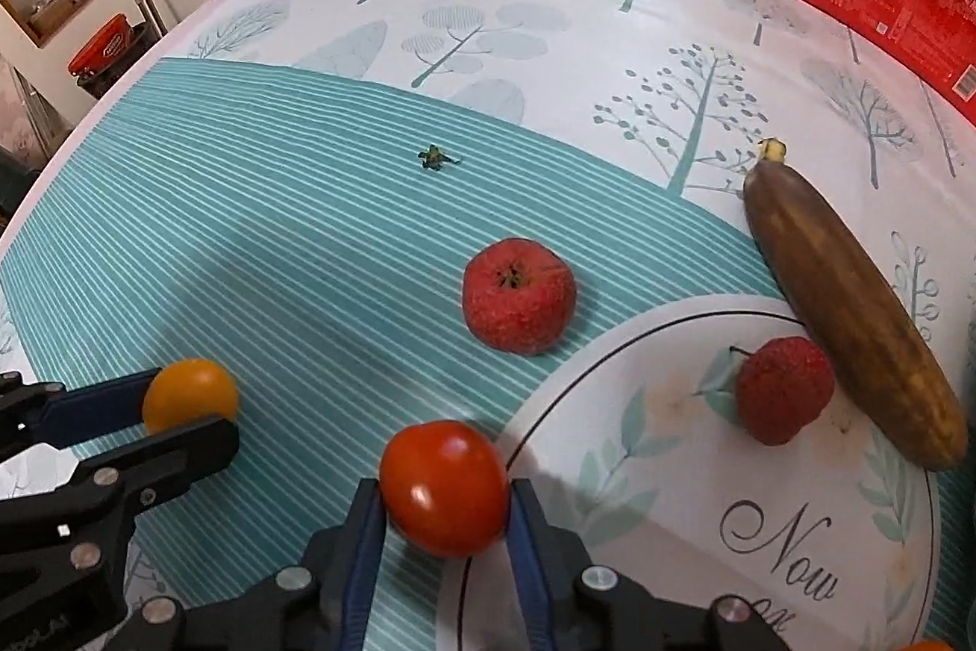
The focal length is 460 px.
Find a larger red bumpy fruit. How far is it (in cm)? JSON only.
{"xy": [518, 304], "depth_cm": 11.7}
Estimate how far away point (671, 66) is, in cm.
17.0
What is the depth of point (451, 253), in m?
0.155
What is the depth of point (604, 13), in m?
0.189
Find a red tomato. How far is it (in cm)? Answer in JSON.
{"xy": [444, 488], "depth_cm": 10.5}
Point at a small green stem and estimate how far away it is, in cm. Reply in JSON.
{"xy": [438, 157], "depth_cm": 16.7}
